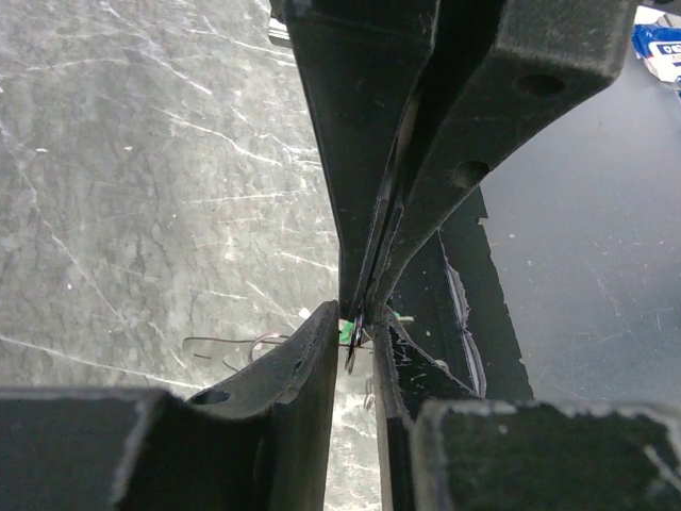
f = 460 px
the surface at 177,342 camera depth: 36 centimetres
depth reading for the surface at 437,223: 12 centimetres
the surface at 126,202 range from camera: 40 centimetres
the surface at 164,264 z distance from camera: 39 centimetres
